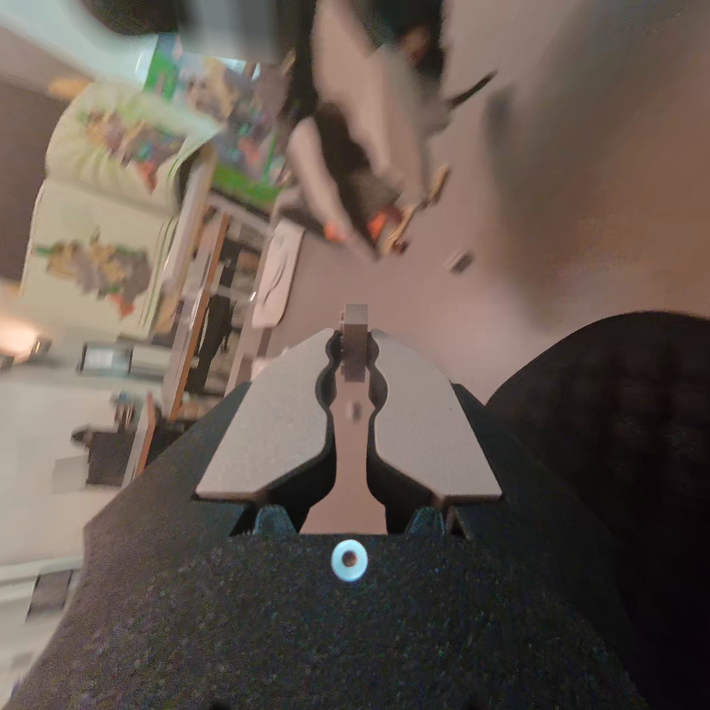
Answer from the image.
I need the depth offset of pixel (58,335) relative to pixel (8,26), please. Roughly is fine. Say it as you would aloud.
three hundred ninety-four centimetres
What is the distance between the camera and pixel (493,116)? Roughly is fine. Say it as you would aloud.
twenty-four centimetres
In three-dimensional space, how far apart are pixel (220,448) and pixel (8,26)? Roughly is fine. Say it as you would aloud.
seventy-five centimetres
I'm trying to figure out if pixel (220,448) or pixel (379,706) is closer to the camera. Which?
pixel (379,706)
what is distance of pixel (692,114) to the camera
Roughly is fine. Say it as you would aloud.
fourteen centimetres
